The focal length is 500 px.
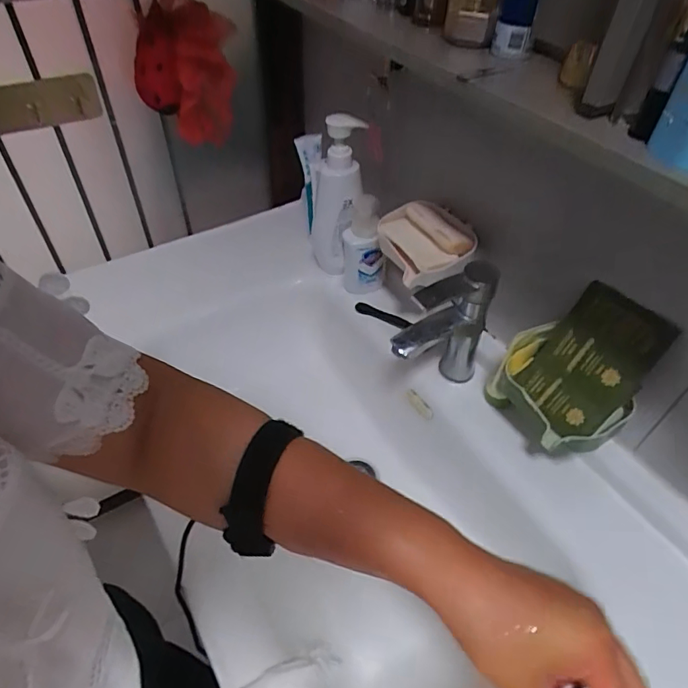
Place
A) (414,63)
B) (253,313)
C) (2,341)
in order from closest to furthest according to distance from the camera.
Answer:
(2,341), (414,63), (253,313)

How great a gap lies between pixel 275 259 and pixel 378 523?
2.079ft

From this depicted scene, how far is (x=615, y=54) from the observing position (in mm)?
350

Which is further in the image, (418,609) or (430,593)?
(418,609)

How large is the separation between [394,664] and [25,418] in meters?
0.494

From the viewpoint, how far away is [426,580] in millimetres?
273

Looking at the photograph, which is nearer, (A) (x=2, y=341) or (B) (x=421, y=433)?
(A) (x=2, y=341)

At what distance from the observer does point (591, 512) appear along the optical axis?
1.910ft

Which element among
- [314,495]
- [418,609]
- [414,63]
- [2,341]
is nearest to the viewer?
[2,341]

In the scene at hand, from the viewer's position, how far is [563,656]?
25.5 cm

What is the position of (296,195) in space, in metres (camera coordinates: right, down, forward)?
(-0.094, -0.290, 0.981)

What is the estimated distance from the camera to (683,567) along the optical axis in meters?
0.529

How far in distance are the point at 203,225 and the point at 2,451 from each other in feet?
2.451

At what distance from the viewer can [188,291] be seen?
0.862m

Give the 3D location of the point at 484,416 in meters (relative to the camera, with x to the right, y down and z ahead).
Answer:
(0.186, 0.096, 0.666)

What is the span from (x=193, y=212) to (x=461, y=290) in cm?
53.7

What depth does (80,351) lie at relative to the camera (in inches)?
10.28

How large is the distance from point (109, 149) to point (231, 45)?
24.4 cm

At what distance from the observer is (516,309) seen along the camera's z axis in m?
0.645

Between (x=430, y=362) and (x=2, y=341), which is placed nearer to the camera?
(x=2, y=341)

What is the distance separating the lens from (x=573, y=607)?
0.273 meters

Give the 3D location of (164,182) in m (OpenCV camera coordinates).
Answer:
(-0.295, -0.265, 0.823)

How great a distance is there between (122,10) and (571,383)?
0.717 m
